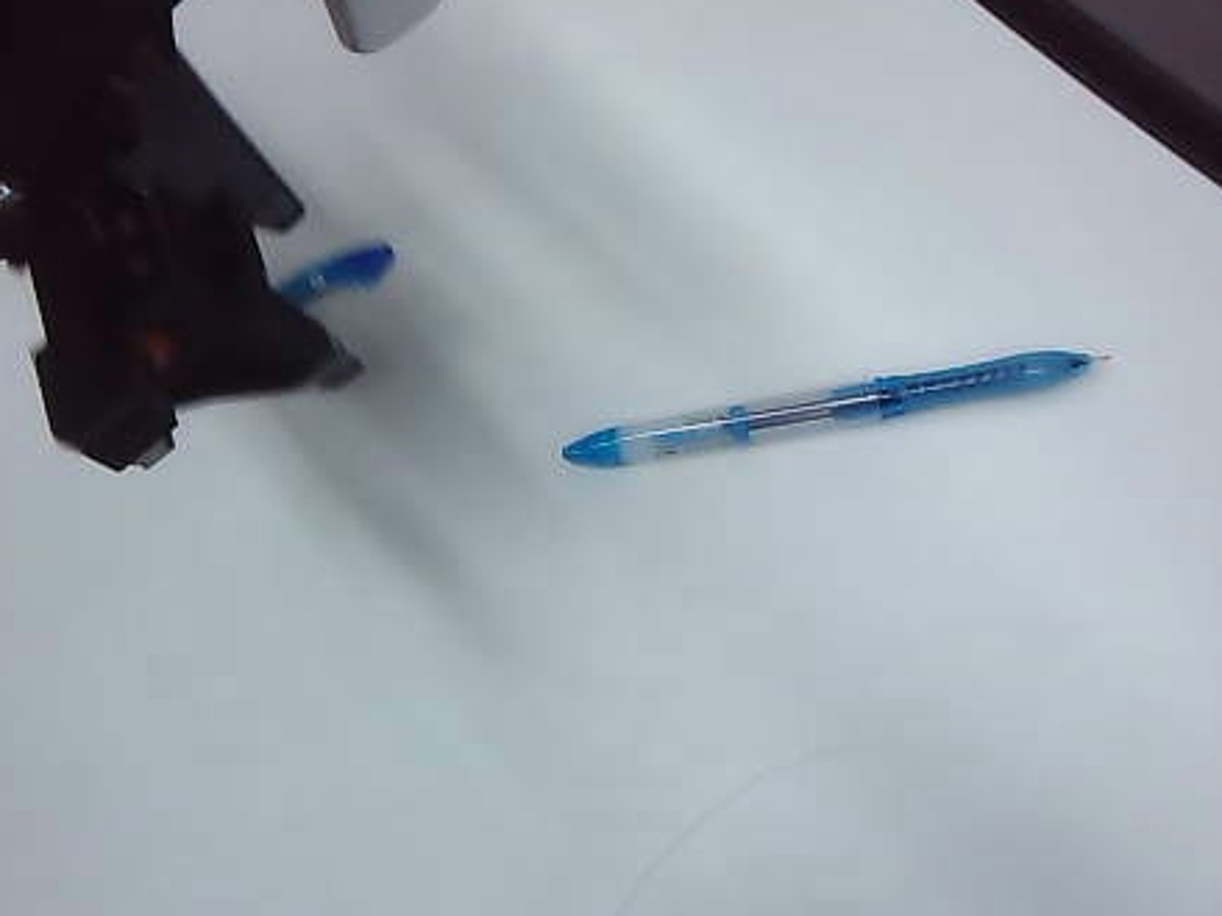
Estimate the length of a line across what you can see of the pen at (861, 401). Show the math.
True size ≈ 14.3 cm
Endpoints: (562, 456), (1099, 358)
Apparent size = √((1099 − 562)² + (456 − 358)²) = 546 px
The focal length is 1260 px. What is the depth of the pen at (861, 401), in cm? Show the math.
Distance = focal length × true size ÷ apparent size = 1260 × 14.3 ÷ 546 = 33.0 cm
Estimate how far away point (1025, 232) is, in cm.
33.3
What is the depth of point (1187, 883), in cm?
29.4
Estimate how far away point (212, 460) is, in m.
0.387
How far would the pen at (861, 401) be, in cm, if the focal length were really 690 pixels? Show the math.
Distance = focal length × true size ÷ apparent size = 690 × 14.3 ÷ 546 = 18.1 cm
